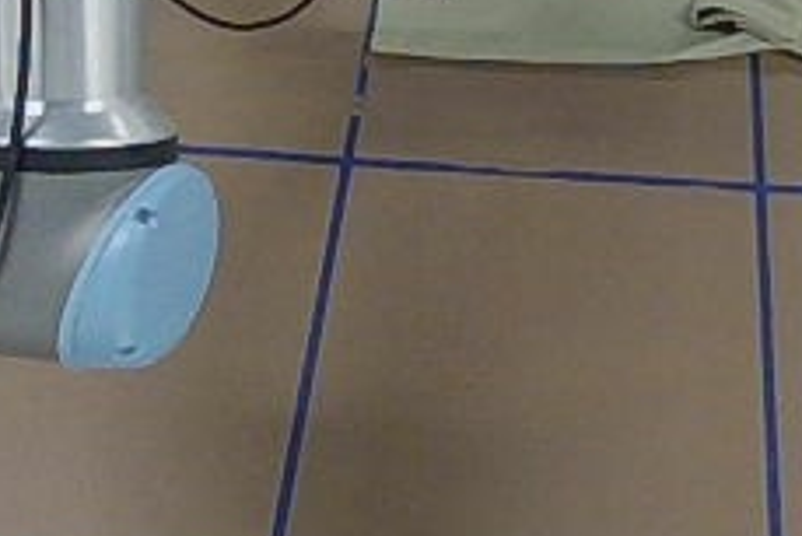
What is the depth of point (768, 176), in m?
1.25
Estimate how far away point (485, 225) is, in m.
1.21
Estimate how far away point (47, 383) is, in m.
1.11
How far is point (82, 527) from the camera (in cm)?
103.9
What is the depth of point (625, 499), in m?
1.06
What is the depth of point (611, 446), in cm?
108.3
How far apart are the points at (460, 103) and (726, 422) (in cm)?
42.1
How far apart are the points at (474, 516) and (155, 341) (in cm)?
41.5
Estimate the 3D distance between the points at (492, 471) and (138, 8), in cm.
52.1
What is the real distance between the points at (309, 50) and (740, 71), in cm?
44.3
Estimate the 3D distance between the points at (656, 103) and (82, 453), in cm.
62.9
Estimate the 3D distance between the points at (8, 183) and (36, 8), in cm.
9.1
